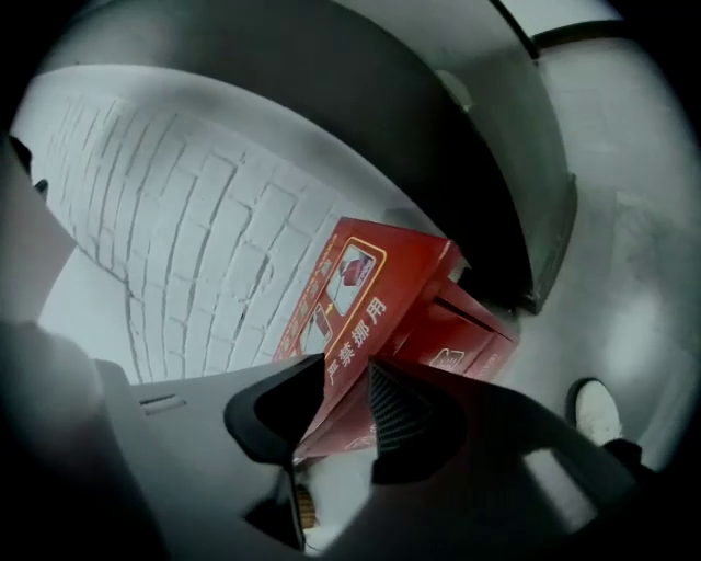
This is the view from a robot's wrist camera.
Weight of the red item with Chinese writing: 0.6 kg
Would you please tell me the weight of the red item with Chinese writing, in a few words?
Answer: 0.6 kg
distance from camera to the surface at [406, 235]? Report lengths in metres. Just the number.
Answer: 0.116
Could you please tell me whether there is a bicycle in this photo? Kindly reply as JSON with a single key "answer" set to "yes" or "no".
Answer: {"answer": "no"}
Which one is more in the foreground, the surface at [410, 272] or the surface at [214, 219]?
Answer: surface at [410, 272]
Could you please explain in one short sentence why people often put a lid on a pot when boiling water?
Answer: A lid traps heat and steam, so the water boils faster.
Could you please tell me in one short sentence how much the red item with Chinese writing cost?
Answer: I'm sorry, but the photo can't show what it cost.
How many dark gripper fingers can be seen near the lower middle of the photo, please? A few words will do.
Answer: Two gripper fingers
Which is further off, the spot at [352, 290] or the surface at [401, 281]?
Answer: spot at [352, 290]
